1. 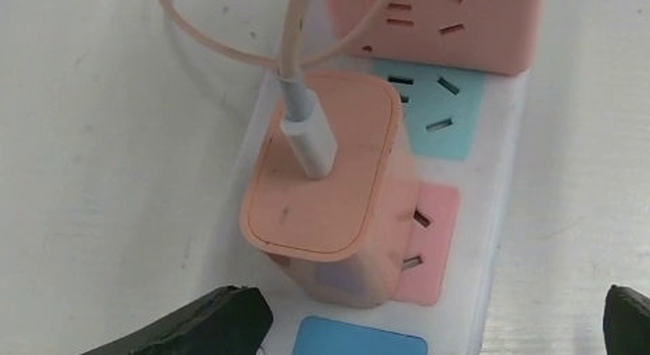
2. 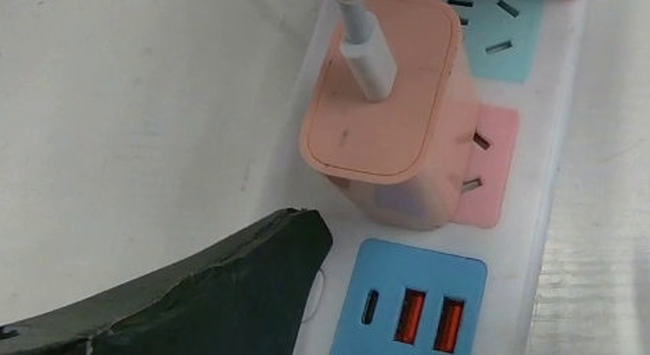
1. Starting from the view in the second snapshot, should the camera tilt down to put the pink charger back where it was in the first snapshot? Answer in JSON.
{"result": "no"}
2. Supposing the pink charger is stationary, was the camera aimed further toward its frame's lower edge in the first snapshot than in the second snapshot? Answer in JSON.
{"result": "no"}
